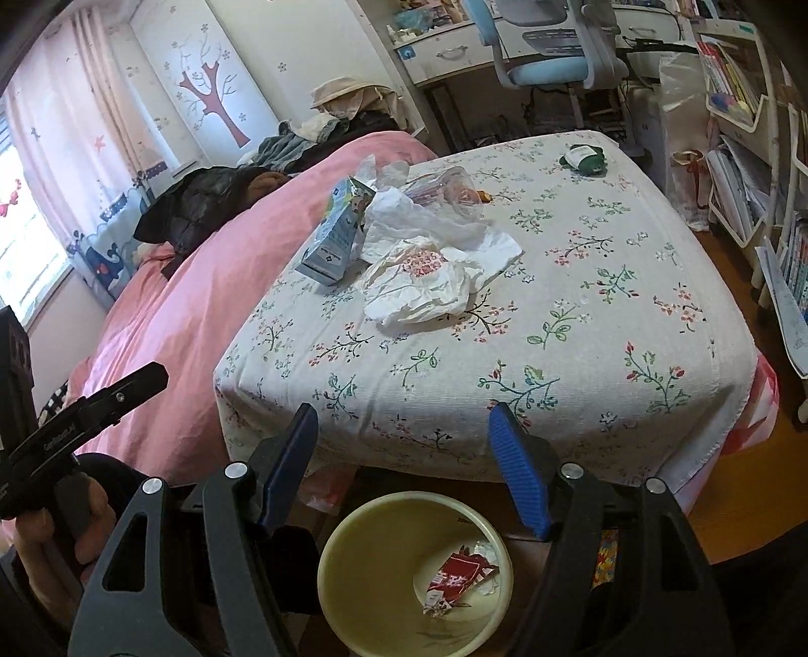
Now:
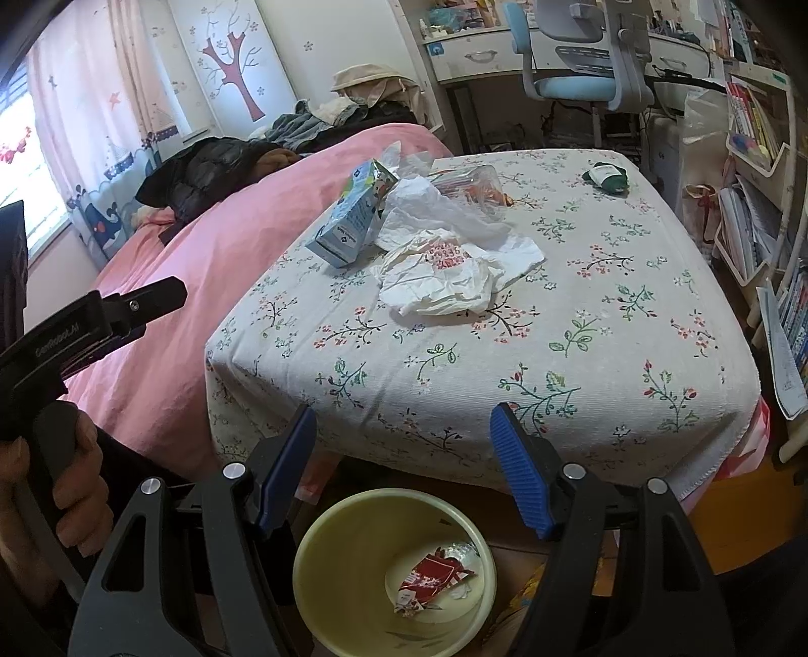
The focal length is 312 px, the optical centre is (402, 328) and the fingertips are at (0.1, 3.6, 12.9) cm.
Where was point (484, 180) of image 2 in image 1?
[454, 182]
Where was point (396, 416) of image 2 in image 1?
[388, 423]
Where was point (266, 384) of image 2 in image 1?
[271, 405]
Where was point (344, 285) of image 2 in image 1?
[334, 302]
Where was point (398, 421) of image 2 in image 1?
[391, 428]
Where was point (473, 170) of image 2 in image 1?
[443, 173]
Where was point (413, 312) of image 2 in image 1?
[395, 322]
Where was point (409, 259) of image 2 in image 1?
[388, 271]
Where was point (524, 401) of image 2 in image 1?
[504, 397]
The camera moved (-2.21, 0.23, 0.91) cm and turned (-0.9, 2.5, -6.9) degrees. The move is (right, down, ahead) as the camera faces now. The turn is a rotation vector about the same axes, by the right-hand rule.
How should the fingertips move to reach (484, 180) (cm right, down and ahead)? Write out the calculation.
Match in image 1: (454, 182)
Lens distortion: too large to triangulate
Depth ≈ 25.1 cm
Right of the camera ≈ 7.4 cm
Down from the camera ≈ -13.3 cm
Offset = (right, down, depth) − fingertips = (7.4, -13.3, 25.1) − (0.1, 3.6, 12.9) = (7.3, -16.9, 12.2) cm
Would closing now pinch that exact spot? no
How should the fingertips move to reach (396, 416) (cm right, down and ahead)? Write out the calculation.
Match in image 1: (388, 423)
Lens distortion: small
Without the rotation = (388, 423) rotated by (0.9, -2.5, 6.9) degrees = (363, 415)
Disparity in x = 363 − 396 = -33 px
Pixels from centre = 363 − 402 = -39 px
Depth = (focal length × move right − pixels from centre × move ahead) / disparity = (312 × (-2.21) − (-39) × 0.91) / (-33) = (-689.52 − (-35.49)) / (-33) = -654.03 / (-33) = 19.8 cm
Right of the camera = (x − centre x) × depth / focal length = (396 − 402) × 19.8 / 312 = -0.4 cm
Down from the camera = (y − centre y) × depth / focal length = (416 − 328) × 19.8 / 312 = 5.6 cm
Offset = (right, down, depth) − fingertips = (-0.4, 5.6, 19.8) − (0.1, 3.6, 12.9) = (-0.5, 2.0, 6.9) cm
Would closing now pinch that exact spot? no
